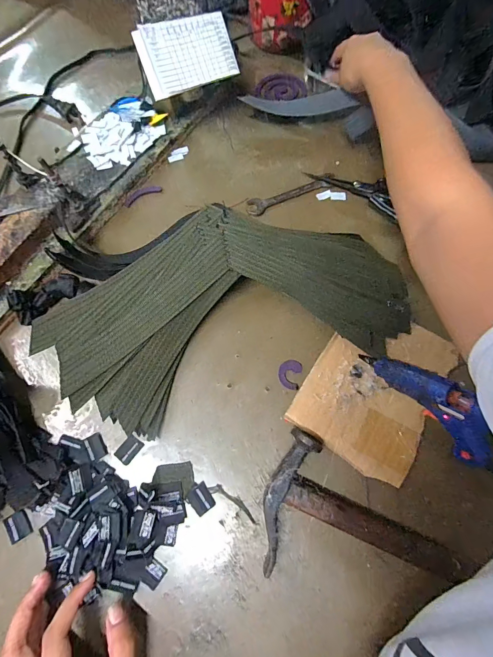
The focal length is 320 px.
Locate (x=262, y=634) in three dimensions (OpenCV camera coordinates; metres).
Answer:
(0.014, 0.270, 0.285)

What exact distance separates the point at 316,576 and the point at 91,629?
0.201m

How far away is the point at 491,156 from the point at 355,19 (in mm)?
264

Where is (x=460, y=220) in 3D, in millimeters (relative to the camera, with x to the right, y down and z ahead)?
(152, -77, 230)

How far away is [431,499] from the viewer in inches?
12.50

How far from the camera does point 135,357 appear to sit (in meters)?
0.322

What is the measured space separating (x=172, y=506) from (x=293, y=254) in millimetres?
272

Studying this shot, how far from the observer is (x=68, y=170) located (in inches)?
15.91

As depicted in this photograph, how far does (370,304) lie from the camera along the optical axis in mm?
343

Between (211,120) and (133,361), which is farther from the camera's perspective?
(211,120)

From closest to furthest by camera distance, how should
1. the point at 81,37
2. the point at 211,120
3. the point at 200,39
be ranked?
the point at 200,39
the point at 211,120
the point at 81,37

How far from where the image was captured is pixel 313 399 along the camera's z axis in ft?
1.111

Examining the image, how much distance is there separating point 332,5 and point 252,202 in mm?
312

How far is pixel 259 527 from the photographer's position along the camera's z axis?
30.6cm

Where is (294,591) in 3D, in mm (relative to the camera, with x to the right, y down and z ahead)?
(43, 237, 291)

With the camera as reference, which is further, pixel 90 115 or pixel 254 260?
pixel 90 115

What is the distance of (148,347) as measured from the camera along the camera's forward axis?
1.073ft

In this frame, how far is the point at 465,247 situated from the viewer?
8.78 inches

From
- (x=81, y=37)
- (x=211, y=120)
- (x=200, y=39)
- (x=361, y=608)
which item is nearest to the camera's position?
(x=361, y=608)

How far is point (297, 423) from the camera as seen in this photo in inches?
13.09

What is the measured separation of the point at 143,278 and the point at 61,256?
0.100 m

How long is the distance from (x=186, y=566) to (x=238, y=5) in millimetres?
768

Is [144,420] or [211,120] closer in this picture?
[144,420]
